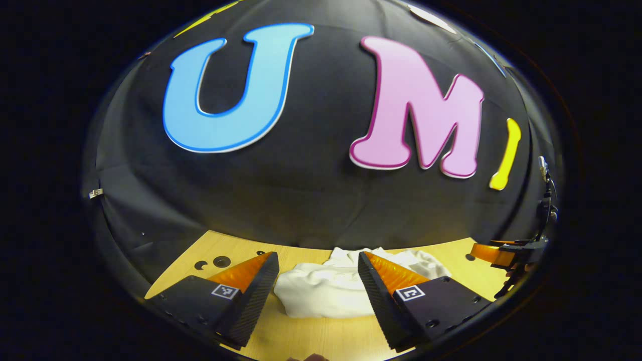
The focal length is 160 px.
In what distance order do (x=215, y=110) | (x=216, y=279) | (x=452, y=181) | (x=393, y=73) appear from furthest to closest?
(x=452, y=181), (x=215, y=110), (x=393, y=73), (x=216, y=279)

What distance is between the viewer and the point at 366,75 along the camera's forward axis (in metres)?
0.20

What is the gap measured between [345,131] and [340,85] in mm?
91

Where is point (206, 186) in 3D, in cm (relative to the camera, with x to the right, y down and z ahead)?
(-27.5, 0.4, 31.9)

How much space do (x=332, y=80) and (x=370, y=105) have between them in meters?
0.08

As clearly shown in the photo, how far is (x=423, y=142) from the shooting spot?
0.805ft

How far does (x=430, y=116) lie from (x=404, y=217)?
0.896 feet

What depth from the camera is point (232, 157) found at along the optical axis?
27.8 cm

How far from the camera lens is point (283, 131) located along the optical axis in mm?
253

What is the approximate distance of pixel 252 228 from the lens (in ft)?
1.33

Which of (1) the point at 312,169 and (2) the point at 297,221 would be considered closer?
(1) the point at 312,169

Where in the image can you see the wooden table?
(311,335)

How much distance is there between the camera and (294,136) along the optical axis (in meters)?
0.26

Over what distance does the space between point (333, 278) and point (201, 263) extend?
0.37 metres

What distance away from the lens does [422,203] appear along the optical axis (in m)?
0.33

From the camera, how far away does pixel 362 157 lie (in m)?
0.27

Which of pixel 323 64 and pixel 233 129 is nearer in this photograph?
pixel 323 64

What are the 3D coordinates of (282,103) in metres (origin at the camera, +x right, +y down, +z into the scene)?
(-0.063, -0.151, 0.226)

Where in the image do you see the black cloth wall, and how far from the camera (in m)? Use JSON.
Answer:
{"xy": [301, 200], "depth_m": 0.333}
